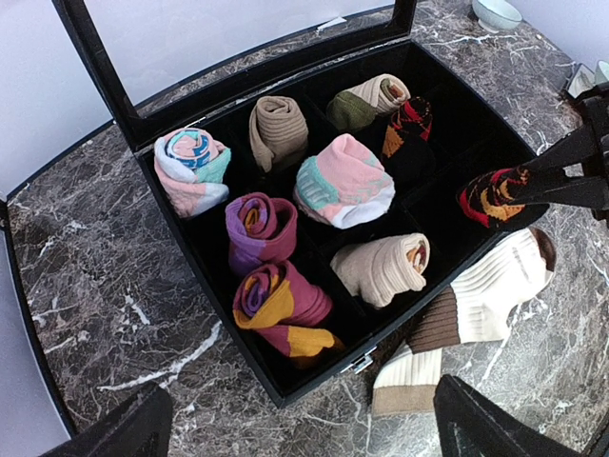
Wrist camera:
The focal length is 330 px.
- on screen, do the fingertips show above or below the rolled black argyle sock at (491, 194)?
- In the photo, the fingertips are below the rolled black argyle sock at (491, 194).
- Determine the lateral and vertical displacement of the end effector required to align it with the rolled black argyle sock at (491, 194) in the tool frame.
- It's 5.4 in to the right and 1.0 in up.
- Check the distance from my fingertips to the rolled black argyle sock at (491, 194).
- Around 7.8 in, I'd say.
